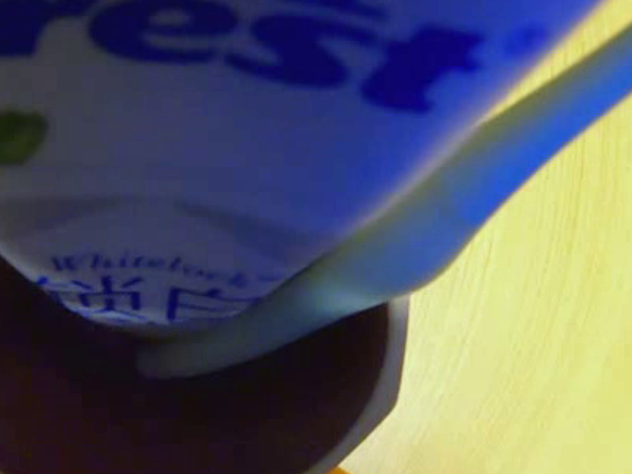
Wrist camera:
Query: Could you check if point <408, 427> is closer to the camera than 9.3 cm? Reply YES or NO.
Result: NO
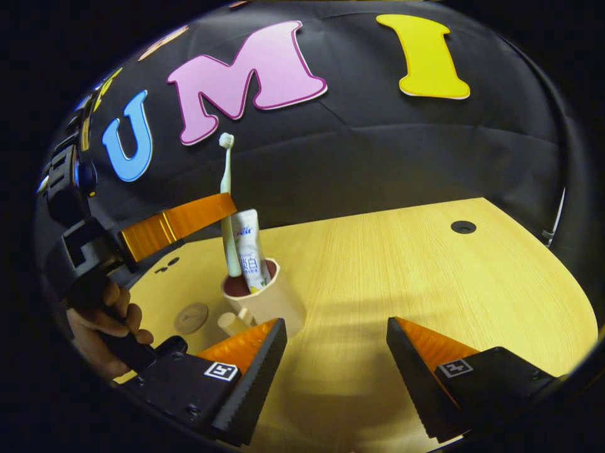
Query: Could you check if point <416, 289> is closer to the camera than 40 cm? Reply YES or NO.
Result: YES
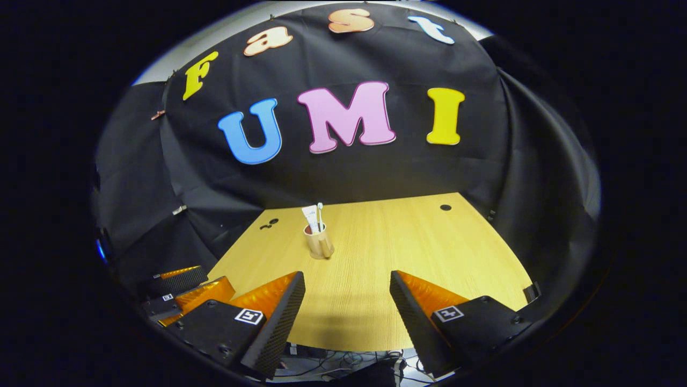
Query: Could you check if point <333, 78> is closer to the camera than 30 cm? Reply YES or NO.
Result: NO
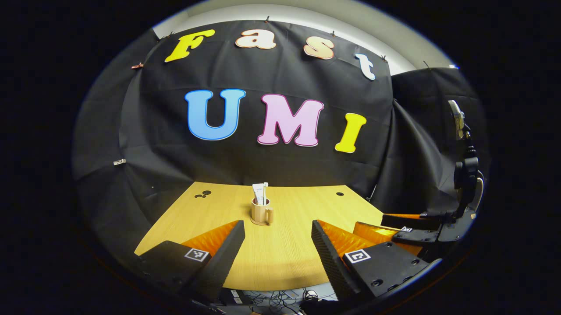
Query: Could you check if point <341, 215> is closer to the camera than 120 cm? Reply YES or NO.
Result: YES
